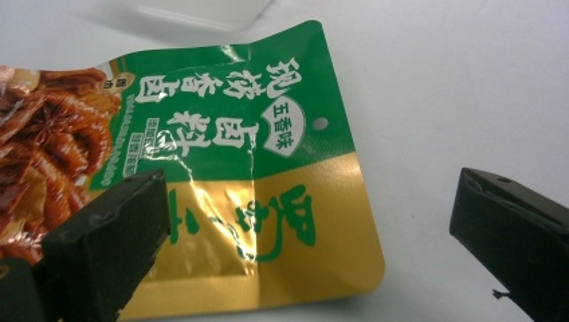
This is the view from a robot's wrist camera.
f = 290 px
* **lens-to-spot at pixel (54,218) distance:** 0.14 m.
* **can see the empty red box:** No.
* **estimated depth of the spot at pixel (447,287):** 0.13 m.
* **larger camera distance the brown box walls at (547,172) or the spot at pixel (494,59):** Brown box walls not visible.
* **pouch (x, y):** (269,201)
